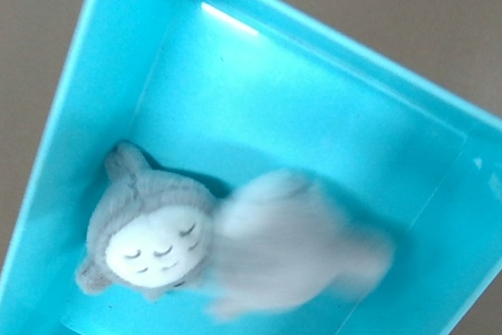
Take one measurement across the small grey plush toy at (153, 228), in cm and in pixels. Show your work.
Physical size ≈ 8.1 cm
Edge pixels: (92, 213), (211, 244)
Size in the image = √((211 − 92)² + (244 − 213)²) = 123 px
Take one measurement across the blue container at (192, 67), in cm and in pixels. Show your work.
Physical size ≈ 24.1 cm
Edge pixels: (35, 165), (463, 314)
Size in the image = √((463 − 35)² + (314 − 165)²) = 453 px
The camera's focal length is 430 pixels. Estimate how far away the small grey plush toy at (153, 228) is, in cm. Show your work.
Distance from the camera = focal length × physical size ÷ size in the image = 430 × 8.1 ÷ 123 = 28.3 cm
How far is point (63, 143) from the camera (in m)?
0.235
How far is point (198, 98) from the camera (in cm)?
30.6
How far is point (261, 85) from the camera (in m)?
0.299
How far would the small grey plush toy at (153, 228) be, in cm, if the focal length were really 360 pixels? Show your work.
Distance from the camera = focal length × physical size ÷ size in the image = 360 × 8.1 ÷ 123 = 23.7 cm
